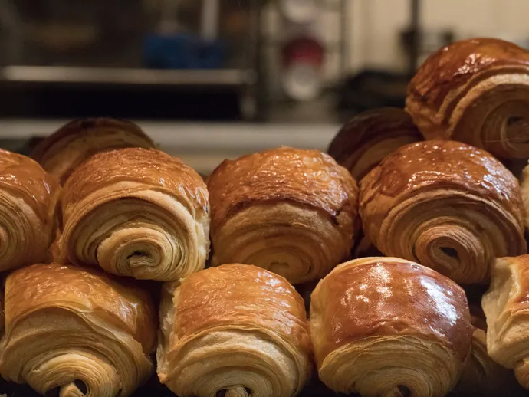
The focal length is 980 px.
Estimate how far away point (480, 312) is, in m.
0.474
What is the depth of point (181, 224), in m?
0.455
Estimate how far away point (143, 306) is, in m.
0.458
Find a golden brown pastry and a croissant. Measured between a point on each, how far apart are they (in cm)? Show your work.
Golden brown pastry: at (491, 98), depth ≈ 50.3 cm
Croissant: at (444, 209), depth ≈ 46.8 cm
Offset across the image ≈ 6.4 cm
Depth offset = 50.3 - 46.8 = 3.5 cm
Straight-line distance = √(offset across the image² + depth offset²) = √(6.4² + 3.5²) = 7.3 cm
